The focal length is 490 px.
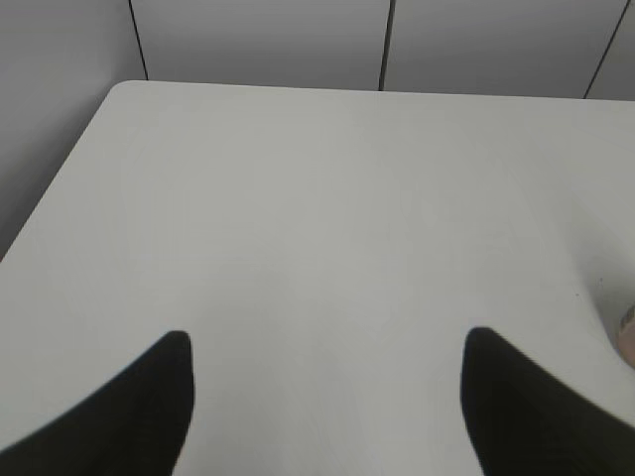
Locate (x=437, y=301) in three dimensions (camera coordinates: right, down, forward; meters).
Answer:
(0.108, 0.072, 0.441)

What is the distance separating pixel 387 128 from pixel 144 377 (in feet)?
1.89

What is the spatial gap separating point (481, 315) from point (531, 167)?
0.790ft

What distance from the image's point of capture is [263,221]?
50.5cm

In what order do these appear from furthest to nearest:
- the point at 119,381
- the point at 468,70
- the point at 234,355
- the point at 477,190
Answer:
the point at 468,70 > the point at 477,190 > the point at 234,355 > the point at 119,381

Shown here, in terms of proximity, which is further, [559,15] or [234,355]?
[559,15]

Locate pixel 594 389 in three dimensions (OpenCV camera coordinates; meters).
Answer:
(0.219, 0.132, 0.388)

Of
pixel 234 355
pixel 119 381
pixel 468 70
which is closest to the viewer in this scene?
pixel 119 381

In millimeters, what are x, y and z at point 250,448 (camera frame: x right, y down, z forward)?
(-47, 159, 343)

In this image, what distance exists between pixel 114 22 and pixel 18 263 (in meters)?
0.38

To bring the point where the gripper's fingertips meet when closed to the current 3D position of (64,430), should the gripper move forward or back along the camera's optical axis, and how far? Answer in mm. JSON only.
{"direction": "back", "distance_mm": 41}

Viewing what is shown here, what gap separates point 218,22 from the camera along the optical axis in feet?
2.33

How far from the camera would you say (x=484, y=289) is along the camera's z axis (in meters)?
0.45

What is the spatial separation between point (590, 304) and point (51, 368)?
0.46 metres

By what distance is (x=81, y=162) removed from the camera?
1.838ft

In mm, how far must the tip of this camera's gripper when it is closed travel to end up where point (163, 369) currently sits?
40

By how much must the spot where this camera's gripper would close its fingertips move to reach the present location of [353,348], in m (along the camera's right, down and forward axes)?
(0.027, 0.069, 0.283)

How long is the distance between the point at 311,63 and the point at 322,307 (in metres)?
0.45

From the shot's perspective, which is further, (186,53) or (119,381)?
(186,53)

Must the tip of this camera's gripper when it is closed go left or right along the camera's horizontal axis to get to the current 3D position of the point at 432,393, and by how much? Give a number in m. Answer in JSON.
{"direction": "right", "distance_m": 0.086}

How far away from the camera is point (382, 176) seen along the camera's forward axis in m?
0.56

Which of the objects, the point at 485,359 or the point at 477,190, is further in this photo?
the point at 477,190

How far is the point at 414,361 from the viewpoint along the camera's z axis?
39.7cm

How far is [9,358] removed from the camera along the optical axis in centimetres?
38.5

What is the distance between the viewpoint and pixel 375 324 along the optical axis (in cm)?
42.1

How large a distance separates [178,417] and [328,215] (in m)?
0.41

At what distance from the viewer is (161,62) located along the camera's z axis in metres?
0.75
